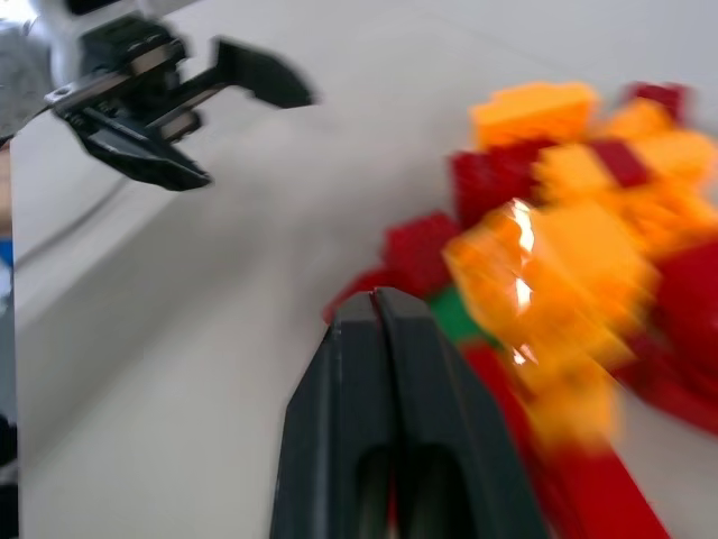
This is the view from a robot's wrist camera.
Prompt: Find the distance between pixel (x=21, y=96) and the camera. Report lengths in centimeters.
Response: About 23.5 centimeters.

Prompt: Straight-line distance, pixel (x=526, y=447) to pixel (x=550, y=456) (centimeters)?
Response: About 0.8 centimeters.

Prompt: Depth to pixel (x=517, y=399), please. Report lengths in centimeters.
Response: About 13.2 centimeters.

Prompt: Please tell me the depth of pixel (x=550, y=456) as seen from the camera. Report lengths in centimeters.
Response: About 12.8 centimeters.

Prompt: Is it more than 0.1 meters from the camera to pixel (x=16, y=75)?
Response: Yes.

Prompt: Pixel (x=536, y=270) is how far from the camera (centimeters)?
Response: About 13.0 centimeters.

